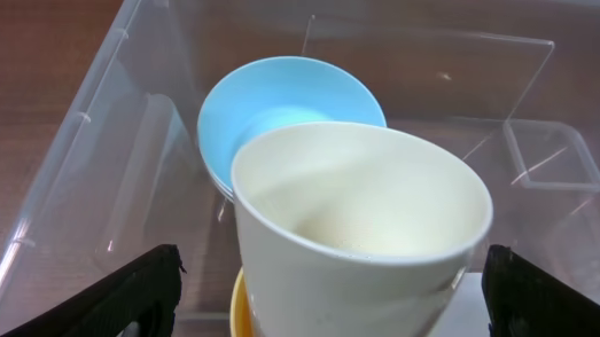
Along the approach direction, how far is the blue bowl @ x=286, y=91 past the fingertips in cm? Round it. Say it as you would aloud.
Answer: Nineteen centimetres
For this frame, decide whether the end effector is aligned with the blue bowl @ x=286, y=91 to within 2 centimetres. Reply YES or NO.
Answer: NO
